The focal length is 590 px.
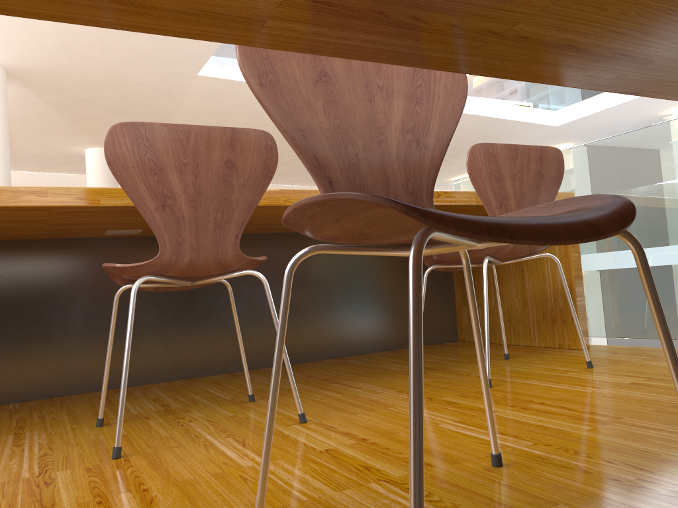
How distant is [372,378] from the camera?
1943 millimetres

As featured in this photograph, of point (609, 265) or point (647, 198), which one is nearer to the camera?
point (647, 198)

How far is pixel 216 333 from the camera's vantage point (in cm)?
232

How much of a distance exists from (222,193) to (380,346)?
151 centimetres

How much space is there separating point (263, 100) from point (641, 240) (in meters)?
1.82

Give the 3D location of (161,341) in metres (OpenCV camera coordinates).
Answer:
(-0.67, 0.33, 2.23)

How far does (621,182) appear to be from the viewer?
2.20m

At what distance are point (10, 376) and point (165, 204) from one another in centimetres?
114

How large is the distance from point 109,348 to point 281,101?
0.97m

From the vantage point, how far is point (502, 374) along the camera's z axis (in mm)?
1814

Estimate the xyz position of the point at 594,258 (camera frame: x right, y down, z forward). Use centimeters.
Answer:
(100, 2, 231)

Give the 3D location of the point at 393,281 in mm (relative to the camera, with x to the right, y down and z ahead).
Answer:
(253, 127, 2723)

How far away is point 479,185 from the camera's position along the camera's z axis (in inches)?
66.7

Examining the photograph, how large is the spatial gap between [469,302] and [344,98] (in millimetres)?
366

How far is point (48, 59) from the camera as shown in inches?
222

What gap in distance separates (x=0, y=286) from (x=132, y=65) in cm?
458

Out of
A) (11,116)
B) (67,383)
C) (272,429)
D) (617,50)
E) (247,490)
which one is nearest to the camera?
(617,50)

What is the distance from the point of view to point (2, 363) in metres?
1.98

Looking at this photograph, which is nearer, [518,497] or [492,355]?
[518,497]

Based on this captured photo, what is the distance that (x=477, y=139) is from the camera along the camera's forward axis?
8.89 meters

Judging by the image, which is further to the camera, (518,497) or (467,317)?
(467,317)

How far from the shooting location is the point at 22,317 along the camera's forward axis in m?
2.02

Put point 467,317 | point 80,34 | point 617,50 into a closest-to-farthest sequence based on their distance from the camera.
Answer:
point 617,50
point 467,317
point 80,34
